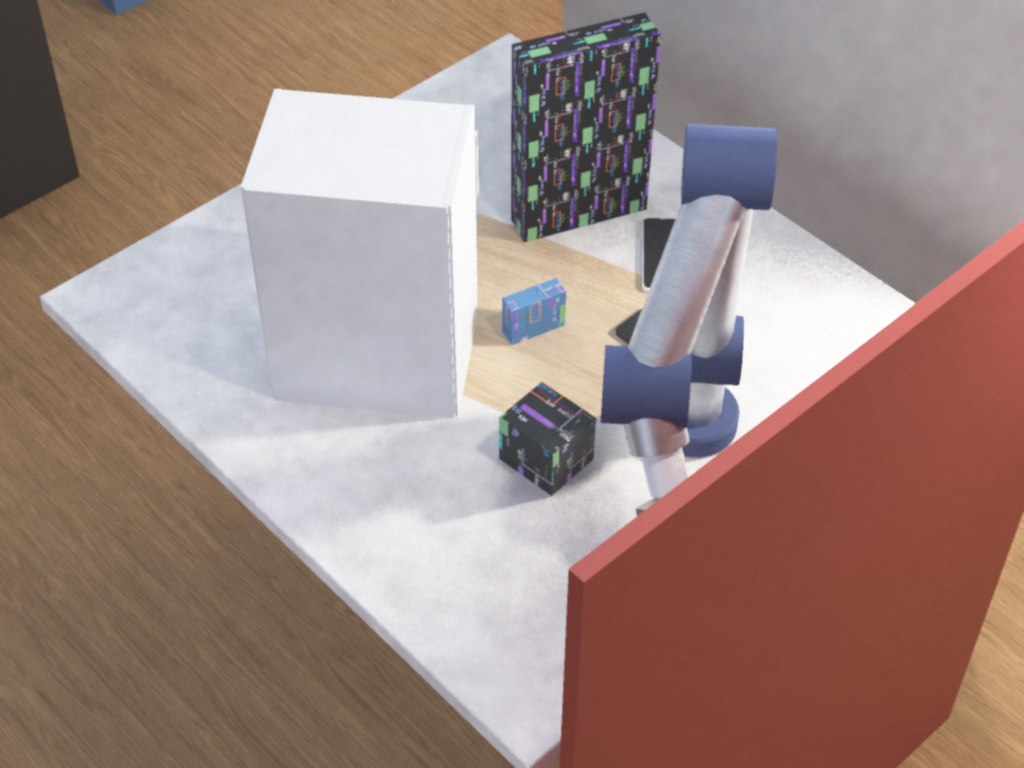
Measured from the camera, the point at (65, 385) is 11 feet away.
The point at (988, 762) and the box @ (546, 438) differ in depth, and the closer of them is the box @ (546, 438).
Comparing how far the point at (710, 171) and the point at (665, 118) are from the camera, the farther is the point at (665, 118).
